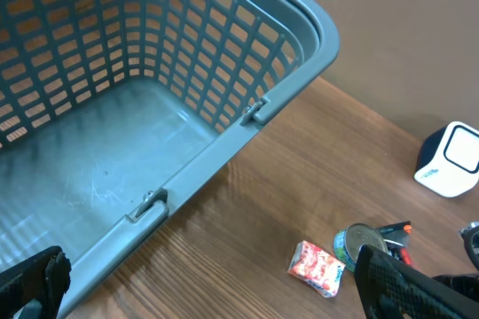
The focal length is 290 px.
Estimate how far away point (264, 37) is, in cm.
32.8
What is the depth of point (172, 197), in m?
0.167
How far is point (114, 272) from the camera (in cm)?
38.7
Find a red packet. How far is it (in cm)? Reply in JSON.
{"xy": [317, 268], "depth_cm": 41.4}
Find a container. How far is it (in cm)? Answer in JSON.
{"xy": [102, 97], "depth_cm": 47.4}
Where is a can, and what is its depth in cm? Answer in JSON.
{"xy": [358, 235], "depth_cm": 45.7}
